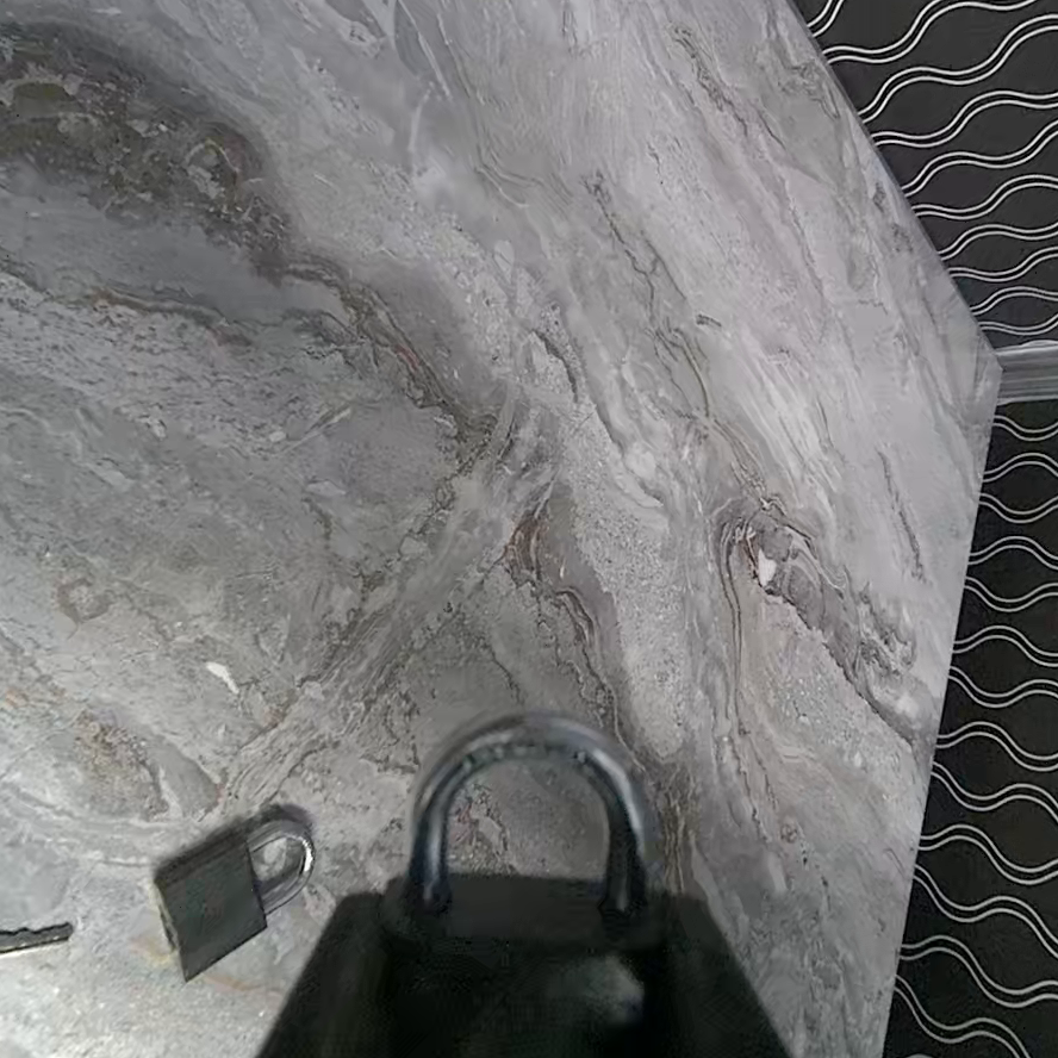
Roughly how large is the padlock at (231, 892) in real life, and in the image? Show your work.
True span ~ 5.3 cm
Endpoints: (166, 927), (313, 851)
Apparent span = sqrt((313 - 166)**2 + (927 - 851)**2) = 165 px
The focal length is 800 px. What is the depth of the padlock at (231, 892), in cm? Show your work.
Distance from the camera = focal length * true span / apparent span = 800 * 5.3 / 165 = 25.7 cm
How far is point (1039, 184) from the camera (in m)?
0.610
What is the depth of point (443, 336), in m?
0.330
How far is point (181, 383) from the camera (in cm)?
26.1
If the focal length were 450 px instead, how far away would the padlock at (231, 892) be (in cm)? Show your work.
Distance from the camera = focal length * true span / apparent span = 450 * 5.3 / 165 = 14.5 cm
